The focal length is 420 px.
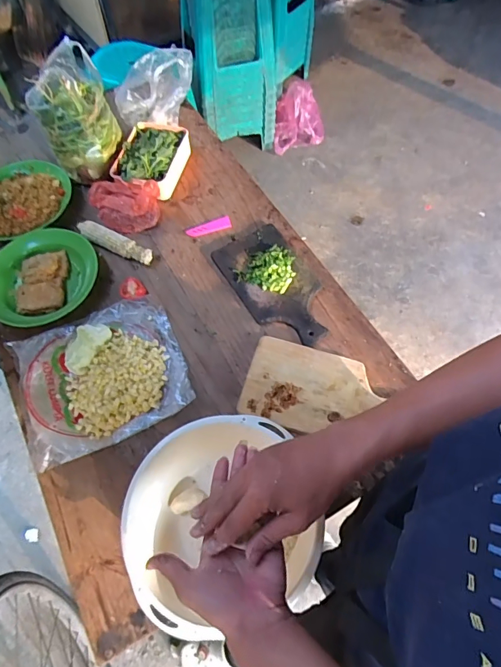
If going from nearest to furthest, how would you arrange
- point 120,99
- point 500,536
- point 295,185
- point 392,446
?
point 500,536 → point 392,446 → point 120,99 → point 295,185

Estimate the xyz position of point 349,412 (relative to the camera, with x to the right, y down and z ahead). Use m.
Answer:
(0.155, 0.123, 0.662)

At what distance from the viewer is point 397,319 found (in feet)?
5.29

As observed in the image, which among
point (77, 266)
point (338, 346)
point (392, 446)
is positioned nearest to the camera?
point (392, 446)

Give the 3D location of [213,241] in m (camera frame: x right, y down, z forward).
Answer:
(-0.073, -0.182, 0.839)

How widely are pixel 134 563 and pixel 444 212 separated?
1.81 metres

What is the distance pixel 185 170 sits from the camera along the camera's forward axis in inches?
36.28

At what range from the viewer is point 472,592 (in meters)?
0.24

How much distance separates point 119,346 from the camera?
0.72 meters

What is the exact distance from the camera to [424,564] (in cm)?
29.6

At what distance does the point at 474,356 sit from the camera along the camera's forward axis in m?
0.41

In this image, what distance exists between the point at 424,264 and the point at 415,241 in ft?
0.40

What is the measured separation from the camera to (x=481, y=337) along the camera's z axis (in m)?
1.64

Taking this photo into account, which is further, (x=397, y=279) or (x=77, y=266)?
(x=397, y=279)

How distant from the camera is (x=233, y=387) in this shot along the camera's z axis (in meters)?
0.71

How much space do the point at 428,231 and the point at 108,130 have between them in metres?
1.38

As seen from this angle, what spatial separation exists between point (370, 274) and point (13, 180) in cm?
126.0

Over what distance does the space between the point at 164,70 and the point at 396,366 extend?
2.449 ft

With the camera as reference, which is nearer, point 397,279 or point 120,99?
point 120,99

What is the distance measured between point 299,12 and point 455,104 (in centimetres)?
92.6

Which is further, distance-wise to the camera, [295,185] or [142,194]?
[295,185]

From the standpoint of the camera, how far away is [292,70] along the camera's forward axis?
217.2 centimetres

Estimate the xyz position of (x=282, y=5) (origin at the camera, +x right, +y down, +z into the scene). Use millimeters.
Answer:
(137, -1415, 1831)
